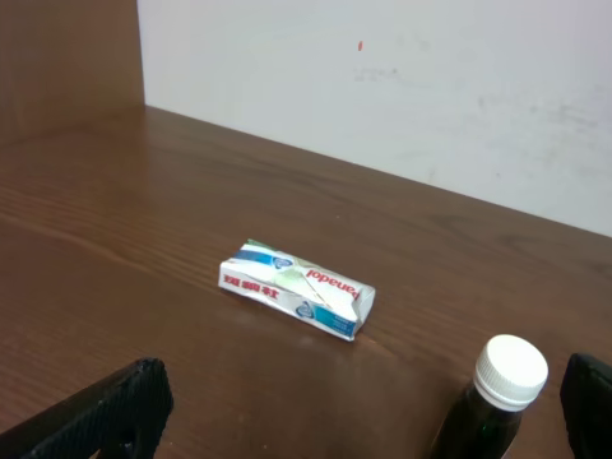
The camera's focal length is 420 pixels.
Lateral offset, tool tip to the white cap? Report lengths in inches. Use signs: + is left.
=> -2.7
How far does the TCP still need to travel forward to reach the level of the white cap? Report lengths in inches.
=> 2.6
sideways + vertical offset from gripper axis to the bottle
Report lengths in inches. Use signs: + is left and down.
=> -2.3, +3.6
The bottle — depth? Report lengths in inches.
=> 7.5
